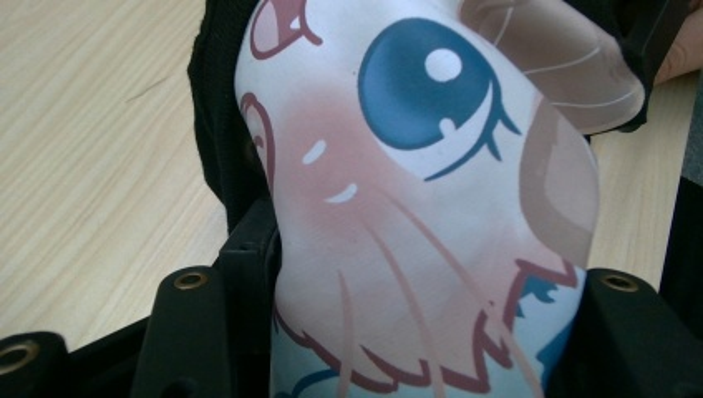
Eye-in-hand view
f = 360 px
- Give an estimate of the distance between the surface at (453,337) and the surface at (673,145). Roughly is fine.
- The real-world distance between the surface at (453,337) and the surface at (673,145) is approximately 22 cm.
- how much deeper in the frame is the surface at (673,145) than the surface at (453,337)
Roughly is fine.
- The offset in depth of the surface at (673,145) relative to the surface at (453,337) is 14 cm.
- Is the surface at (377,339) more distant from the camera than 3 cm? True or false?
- true
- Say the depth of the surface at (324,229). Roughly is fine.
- The surface at (324,229) has a depth from the camera of 6 cm.
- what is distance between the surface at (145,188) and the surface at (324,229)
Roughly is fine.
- The 3D distance between the surface at (145,188) and the surface at (324,229) comes to 18 cm.
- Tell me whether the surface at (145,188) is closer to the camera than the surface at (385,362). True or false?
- false
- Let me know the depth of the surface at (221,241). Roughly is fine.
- The surface at (221,241) is at a depth of 18 cm.
